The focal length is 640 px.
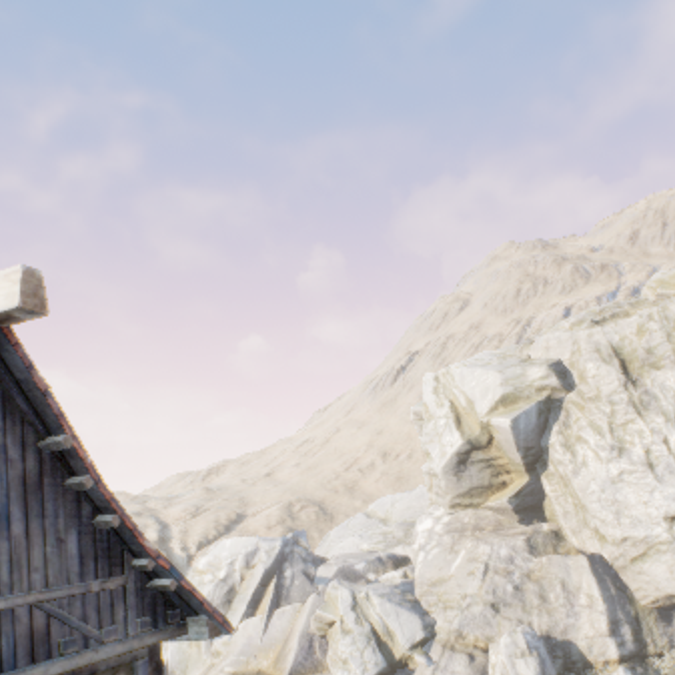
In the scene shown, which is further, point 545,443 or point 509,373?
point 509,373

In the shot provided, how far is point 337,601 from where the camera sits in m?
29.2

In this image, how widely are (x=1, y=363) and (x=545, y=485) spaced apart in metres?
30.2

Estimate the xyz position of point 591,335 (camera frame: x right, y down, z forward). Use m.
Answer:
(13.56, 0.05, 33.28)

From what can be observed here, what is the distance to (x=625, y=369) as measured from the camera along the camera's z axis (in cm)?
3057

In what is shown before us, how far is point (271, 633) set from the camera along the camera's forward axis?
2986 centimetres

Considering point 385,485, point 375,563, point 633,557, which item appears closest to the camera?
point 633,557

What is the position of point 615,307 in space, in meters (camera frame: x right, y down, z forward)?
(15.91, -1.53, 35.82)

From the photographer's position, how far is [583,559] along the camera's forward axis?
27.7 metres

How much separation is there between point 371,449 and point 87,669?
6240 centimetres

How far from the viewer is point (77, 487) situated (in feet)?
18.6

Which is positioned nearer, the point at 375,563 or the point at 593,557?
the point at 593,557

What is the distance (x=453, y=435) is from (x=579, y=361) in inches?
307

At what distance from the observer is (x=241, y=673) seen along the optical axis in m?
28.1

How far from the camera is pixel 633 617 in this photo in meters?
25.5

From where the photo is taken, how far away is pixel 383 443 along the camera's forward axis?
67279 mm

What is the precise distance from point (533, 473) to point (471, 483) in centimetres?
350

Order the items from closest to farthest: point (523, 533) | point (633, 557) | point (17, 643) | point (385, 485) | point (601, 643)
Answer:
point (17, 643), point (601, 643), point (633, 557), point (523, 533), point (385, 485)

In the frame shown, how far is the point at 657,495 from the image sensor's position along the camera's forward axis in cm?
2666

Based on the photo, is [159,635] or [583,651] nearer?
[159,635]

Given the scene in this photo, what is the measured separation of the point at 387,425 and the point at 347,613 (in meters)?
44.2

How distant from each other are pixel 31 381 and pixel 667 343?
100 ft

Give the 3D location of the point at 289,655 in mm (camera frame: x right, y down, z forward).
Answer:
(-2246, 14927, 28152)
